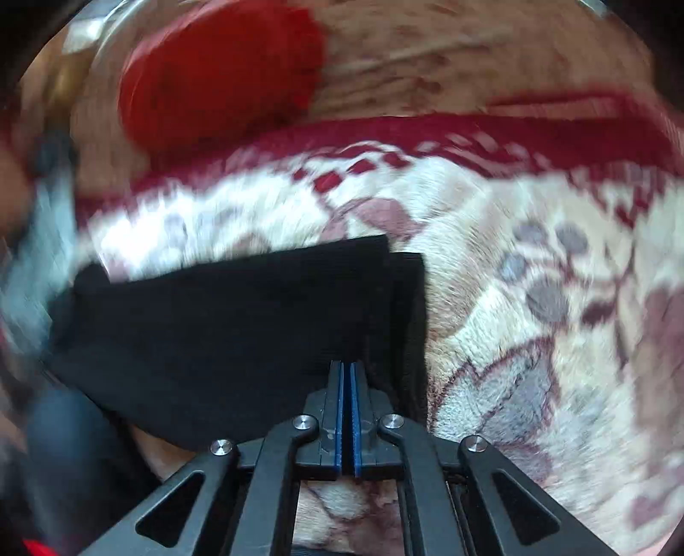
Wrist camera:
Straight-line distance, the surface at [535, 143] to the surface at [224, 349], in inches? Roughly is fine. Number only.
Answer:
12
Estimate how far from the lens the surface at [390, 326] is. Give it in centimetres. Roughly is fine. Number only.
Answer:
12
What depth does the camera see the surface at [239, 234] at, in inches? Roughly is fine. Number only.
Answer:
7
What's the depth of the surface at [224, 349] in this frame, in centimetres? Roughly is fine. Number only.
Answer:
14
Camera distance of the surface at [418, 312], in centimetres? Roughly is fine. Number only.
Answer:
13
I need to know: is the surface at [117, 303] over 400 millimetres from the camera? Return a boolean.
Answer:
false
